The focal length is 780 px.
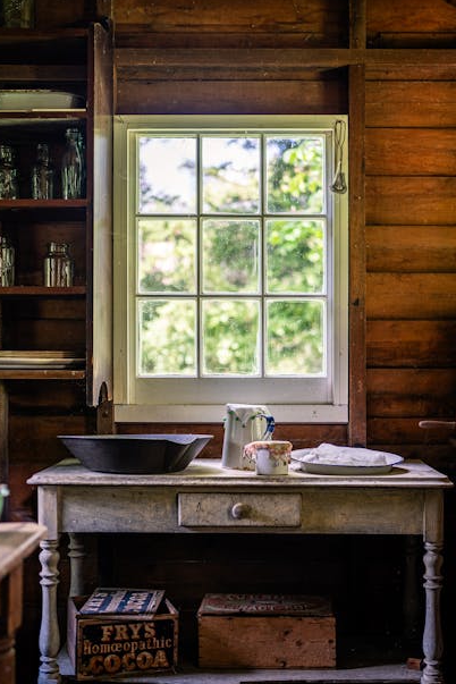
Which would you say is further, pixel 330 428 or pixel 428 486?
pixel 330 428

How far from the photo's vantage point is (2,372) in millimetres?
2872

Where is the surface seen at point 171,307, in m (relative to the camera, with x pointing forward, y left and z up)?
(3.16, 0.23, 0.14)

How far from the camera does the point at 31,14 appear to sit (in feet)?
9.94

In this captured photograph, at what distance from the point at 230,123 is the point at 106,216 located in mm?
627

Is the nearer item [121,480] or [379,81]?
[121,480]

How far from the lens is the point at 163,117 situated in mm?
3126

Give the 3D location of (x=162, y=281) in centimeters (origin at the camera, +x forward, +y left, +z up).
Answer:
(317, 26, 24)

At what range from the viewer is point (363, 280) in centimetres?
307

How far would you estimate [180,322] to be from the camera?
10.4ft

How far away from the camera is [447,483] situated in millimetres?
2517

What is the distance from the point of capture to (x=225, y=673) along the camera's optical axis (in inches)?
102

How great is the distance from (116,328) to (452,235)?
138 cm

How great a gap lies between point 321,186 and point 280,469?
1.19 m

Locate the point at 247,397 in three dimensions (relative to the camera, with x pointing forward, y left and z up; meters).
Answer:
(3.13, -0.08, -0.22)

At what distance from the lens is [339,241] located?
10.1 feet

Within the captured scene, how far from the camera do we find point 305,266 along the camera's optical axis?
3153mm

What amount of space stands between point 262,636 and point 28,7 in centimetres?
246

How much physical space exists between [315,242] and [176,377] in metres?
0.78

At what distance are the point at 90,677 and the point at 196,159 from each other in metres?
1.96
